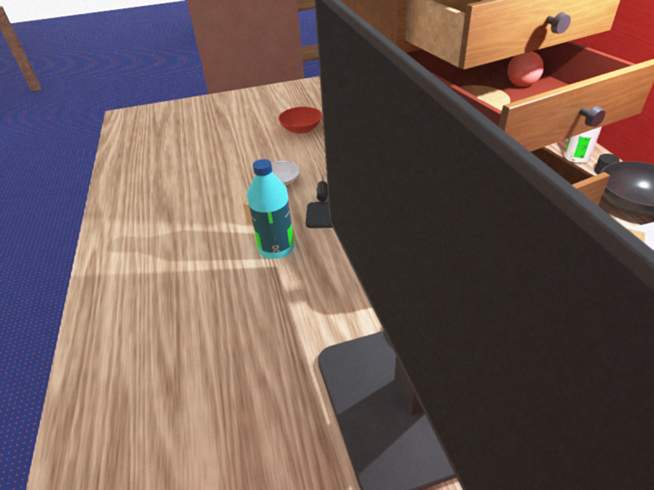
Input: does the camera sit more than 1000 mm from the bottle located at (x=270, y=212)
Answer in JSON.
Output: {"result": false}
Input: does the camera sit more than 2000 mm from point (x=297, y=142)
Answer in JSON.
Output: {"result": false}
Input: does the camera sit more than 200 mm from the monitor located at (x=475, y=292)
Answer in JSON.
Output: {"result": true}
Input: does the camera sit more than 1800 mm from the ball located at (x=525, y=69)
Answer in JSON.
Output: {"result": false}
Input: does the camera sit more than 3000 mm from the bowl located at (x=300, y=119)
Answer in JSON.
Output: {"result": false}
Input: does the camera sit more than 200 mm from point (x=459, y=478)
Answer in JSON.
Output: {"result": true}
